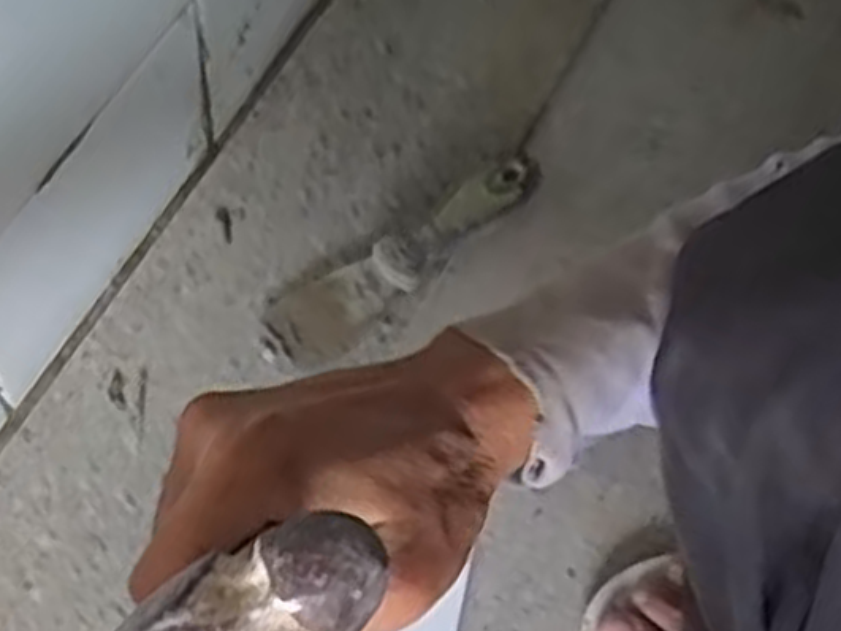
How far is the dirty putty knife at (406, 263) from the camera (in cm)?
65.0
